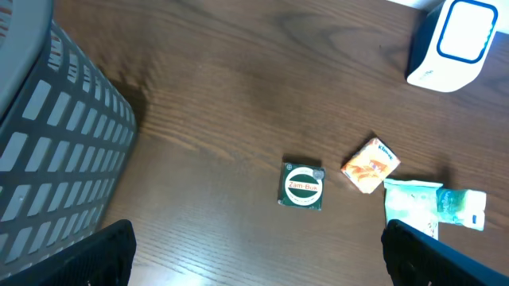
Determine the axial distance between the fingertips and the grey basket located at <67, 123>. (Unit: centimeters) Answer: 12.6
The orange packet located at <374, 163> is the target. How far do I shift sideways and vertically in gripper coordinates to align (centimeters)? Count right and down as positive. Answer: (+17.9, +12.6)
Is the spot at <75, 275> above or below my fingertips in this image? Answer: below
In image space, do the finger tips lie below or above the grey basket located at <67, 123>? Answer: below
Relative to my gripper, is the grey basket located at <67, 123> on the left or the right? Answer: left
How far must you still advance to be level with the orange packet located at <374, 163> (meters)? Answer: 0.266
